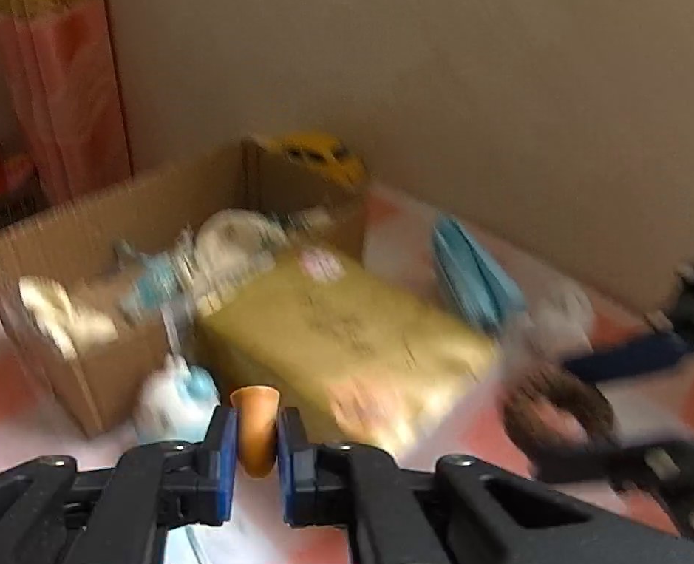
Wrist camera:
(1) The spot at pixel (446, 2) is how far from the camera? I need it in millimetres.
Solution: Looks like 396 millimetres.
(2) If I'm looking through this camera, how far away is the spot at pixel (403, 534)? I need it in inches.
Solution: 2.9 inches from the camera.
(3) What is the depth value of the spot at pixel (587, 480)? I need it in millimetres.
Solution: The spot at pixel (587, 480) sits about 162 millimetres away.
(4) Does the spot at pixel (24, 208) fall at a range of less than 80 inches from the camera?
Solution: Yes.
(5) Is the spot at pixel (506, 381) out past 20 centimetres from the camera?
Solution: Yes.
